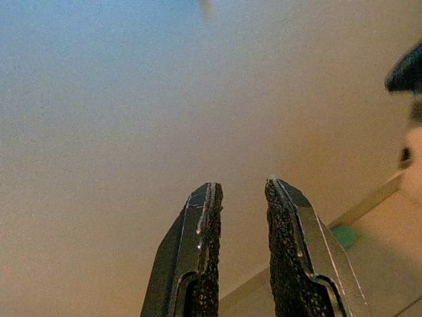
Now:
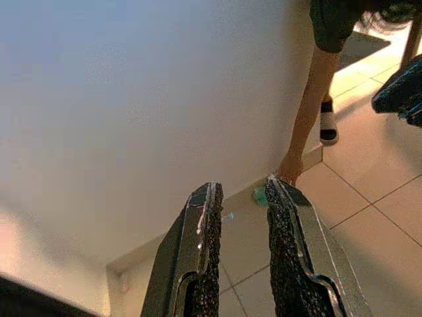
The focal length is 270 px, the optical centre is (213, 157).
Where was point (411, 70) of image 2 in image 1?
moved
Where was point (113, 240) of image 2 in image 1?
out of view
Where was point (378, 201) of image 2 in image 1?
out of view
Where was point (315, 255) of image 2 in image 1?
on the gripper
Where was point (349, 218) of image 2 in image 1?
out of view
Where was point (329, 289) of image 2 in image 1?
on the gripper
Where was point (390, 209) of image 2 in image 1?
out of view
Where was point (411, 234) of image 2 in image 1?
out of view
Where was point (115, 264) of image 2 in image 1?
out of view
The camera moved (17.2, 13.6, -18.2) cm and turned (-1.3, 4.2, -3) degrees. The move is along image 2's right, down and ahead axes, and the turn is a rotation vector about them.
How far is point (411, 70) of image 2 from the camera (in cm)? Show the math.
Match in image 1: it moved, so can't triangulate
Depth by eye ~ 15.0 cm
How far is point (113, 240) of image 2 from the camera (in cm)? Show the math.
Match in image 1: out of view, so can't triangulate
Depth by eye ~ 82.9 cm
